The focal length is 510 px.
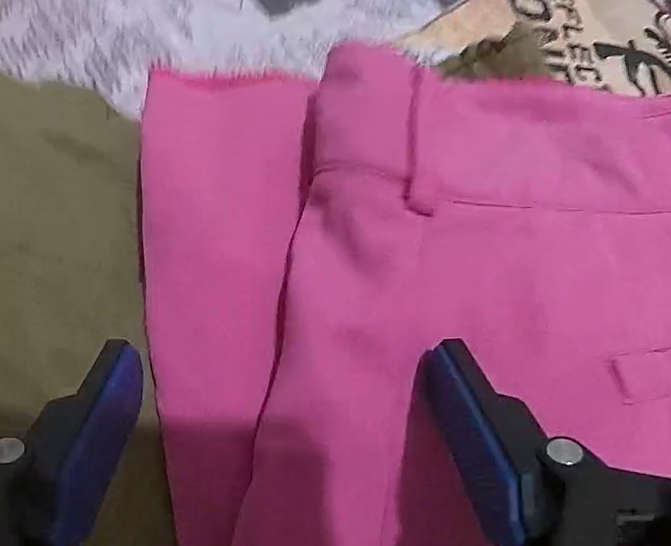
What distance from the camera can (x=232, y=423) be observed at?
12.1 centimetres

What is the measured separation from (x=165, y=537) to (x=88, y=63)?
0.213m

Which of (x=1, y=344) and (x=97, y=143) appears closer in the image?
(x=1, y=344)

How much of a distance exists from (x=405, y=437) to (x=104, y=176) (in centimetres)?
12.5

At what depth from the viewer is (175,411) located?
122 mm

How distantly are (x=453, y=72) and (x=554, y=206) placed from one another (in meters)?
0.079

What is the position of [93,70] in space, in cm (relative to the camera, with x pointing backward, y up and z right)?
(-21.5, 9.7, -11.7)

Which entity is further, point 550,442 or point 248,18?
point 248,18

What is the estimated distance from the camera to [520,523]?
2.73 inches

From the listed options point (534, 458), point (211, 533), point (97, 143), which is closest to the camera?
point (534, 458)

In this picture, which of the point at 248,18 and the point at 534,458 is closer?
the point at 534,458

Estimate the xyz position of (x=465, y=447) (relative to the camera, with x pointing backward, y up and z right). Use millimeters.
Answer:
(-92, -33, 25)

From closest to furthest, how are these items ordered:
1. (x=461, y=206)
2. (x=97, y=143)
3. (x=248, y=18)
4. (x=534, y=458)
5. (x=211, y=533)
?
(x=534, y=458), (x=211, y=533), (x=461, y=206), (x=97, y=143), (x=248, y=18)

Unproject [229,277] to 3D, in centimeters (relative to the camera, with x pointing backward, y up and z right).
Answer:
(-13.2, -0.1, -2.7)

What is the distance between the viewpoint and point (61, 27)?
21.9cm

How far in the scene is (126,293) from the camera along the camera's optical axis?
0.136m

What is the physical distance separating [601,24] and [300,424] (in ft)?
1.290

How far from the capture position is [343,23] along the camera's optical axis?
0.944 ft

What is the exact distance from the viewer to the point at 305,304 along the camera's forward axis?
121mm

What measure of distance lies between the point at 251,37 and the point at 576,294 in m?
0.218

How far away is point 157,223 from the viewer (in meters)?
0.136

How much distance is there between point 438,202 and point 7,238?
12.7 cm

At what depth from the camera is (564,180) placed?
14.8 centimetres
